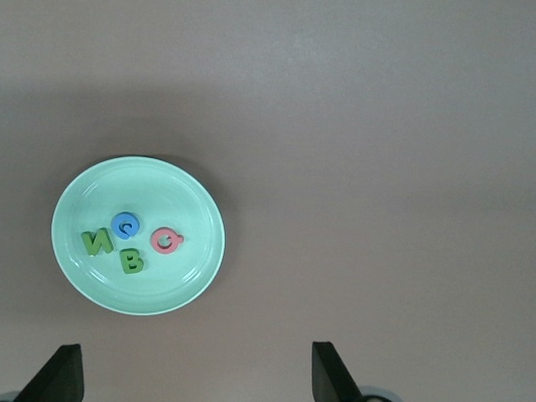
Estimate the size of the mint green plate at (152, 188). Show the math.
Physical span ≈ 19.7 cm
Opposite edges: (56, 208), (220, 263)
Span in pixels = √((220 - 56)² + (263 - 208)²) = 173 px
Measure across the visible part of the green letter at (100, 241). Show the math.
Physical span ≈ 3.1 cm
Opposite edges: (85, 245), (110, 239)
Span in pixels = √((110 - 85)² + (245 - 239)²) = 26 px
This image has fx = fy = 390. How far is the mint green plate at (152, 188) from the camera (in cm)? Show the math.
Depth = focal length × physical span / span in pixels = 390 × 19.7 / 173 = 44.4 cm
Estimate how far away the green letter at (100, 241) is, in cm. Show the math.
Depth = focal length × physical span / span in pixels = 390 × 3.1 / 26 = 46.5 cm
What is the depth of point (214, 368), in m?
0.54
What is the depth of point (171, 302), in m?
0.48
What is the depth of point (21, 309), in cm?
50.4
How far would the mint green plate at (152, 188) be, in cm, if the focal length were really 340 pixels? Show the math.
Depth = focal length × physical span / span in pixels = 340 × 19.7 / 173 = 38.7 cm
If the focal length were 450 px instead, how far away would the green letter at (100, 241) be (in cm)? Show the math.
Depth = focal length × physical span / span in pixels = 450 × 3.1 / 26 = 53.7 cm
